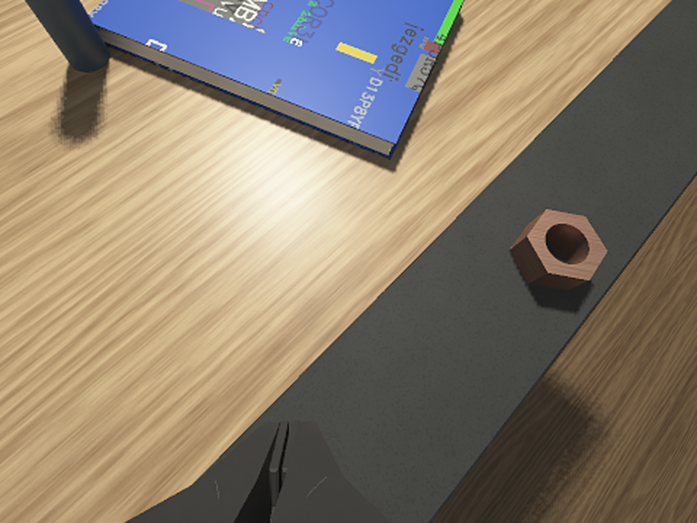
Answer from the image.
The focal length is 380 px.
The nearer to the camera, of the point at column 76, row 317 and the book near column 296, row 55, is the point at column 76, row 317.
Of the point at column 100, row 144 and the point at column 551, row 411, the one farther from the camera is the point at column 551, row 411.
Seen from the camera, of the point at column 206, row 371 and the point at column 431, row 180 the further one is the point at column 431, row 180.
